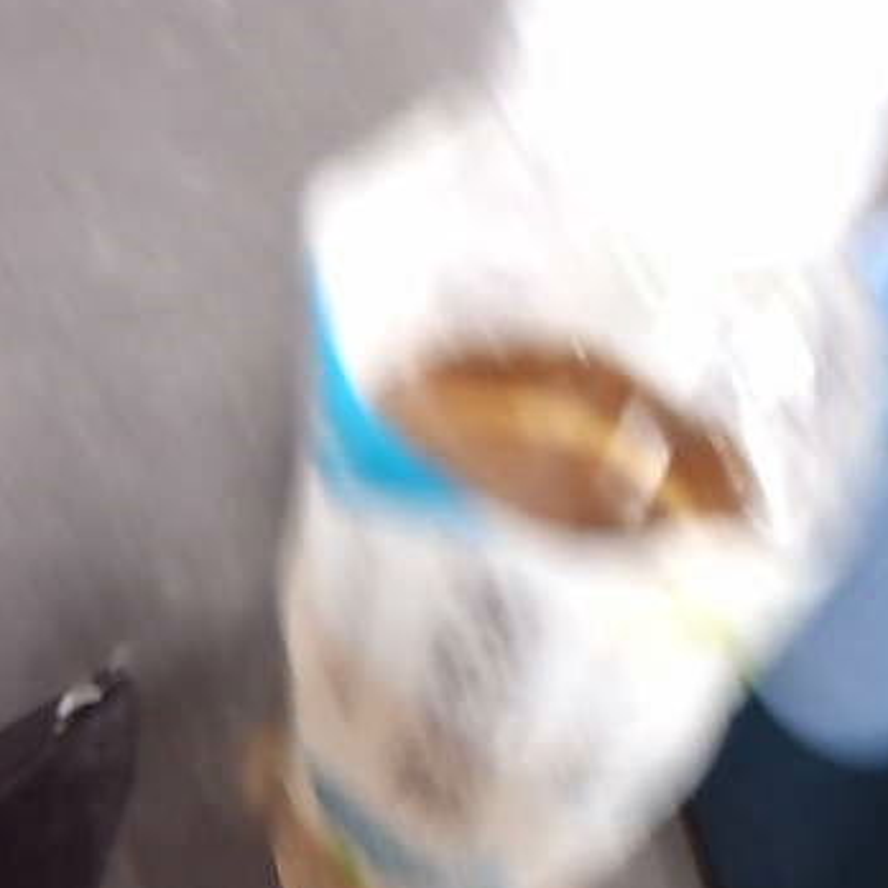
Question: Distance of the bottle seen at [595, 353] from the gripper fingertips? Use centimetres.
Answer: About 4 centimetres

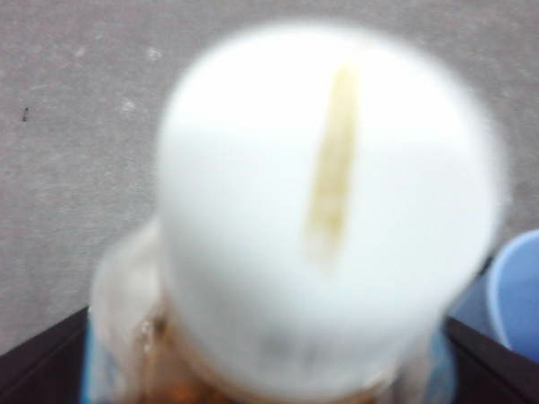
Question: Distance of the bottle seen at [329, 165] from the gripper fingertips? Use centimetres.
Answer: About 11 centimetres

